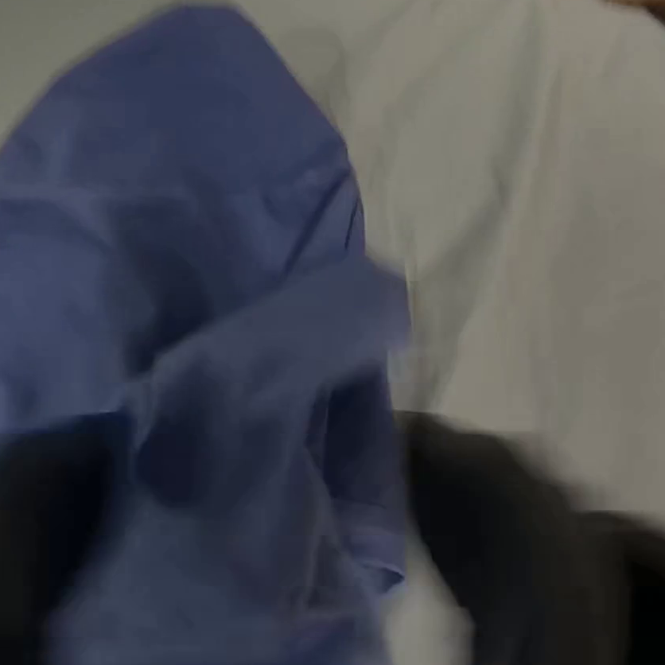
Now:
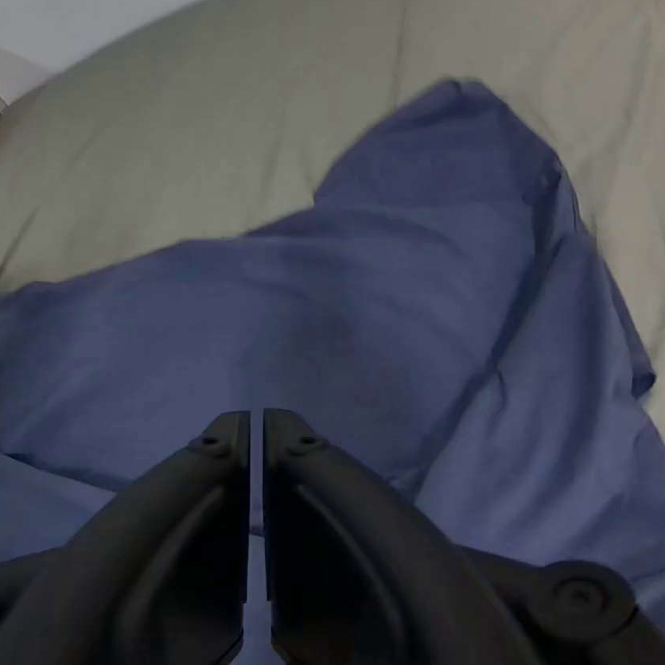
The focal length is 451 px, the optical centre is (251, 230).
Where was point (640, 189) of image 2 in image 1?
[508, 368]
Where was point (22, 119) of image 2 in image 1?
out of view
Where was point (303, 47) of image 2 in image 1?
[19, 41]
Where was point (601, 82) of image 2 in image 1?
[452, 110]
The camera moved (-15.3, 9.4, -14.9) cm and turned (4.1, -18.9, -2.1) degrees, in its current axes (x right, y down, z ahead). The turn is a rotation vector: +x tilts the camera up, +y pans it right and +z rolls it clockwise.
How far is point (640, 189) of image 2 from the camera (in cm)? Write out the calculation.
In image 1: (508, 368)
Lens distortion: too large to triangulate
Depth ≈ 25.2 cm
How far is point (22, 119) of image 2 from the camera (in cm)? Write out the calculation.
In image 1: out of view, so can't triangulate
Depth ≈ 103.1 cm
